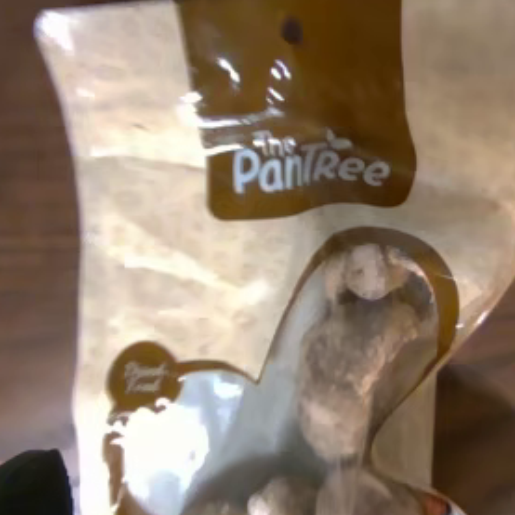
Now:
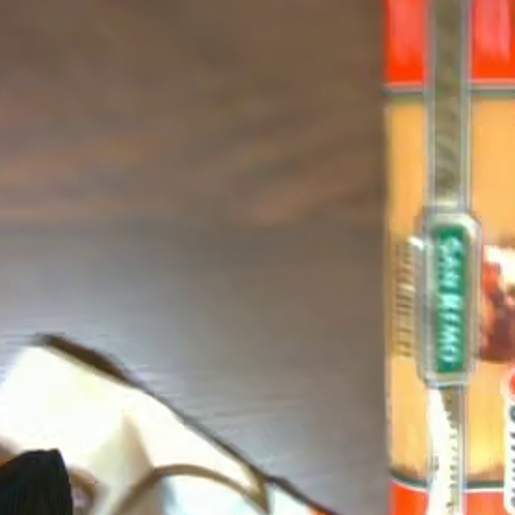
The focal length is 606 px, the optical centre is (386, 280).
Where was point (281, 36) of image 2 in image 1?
hidden
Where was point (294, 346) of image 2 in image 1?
out of view
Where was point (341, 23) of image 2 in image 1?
out of view
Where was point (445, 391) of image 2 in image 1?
out of view
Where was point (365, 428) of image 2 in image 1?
out of view
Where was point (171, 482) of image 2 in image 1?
out of view
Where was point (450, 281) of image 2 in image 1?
out of view
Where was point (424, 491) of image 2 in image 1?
out of view
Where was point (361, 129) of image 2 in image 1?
out of view
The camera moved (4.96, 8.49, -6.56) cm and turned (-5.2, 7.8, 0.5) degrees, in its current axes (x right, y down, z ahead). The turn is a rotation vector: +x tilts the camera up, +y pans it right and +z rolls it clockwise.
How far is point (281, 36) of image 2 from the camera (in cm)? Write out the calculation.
In image 1: hidden, so can't triangulate
Estimated depth: about 27.0 cm
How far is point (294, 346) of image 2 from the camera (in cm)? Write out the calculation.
In image 1: out of view, so can't triangulate
Estimated depth: about 29.7 cm
